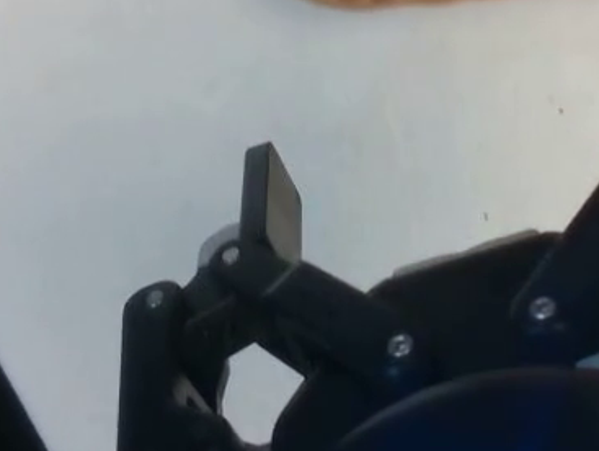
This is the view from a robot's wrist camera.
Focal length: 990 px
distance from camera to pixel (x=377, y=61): 44.3 centimeters.
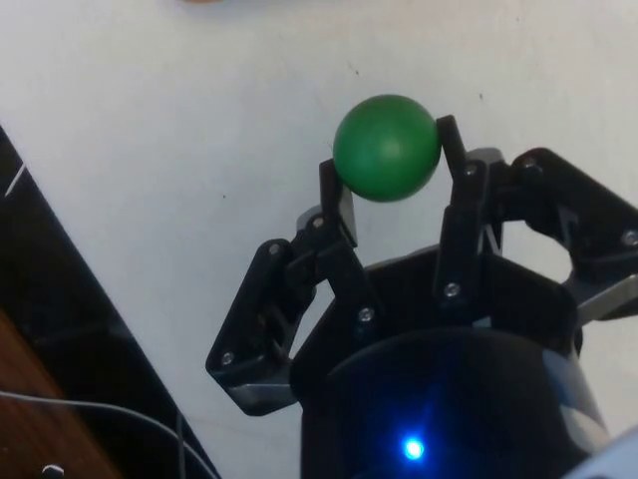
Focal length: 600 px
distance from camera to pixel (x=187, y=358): 69.9 centimeters.
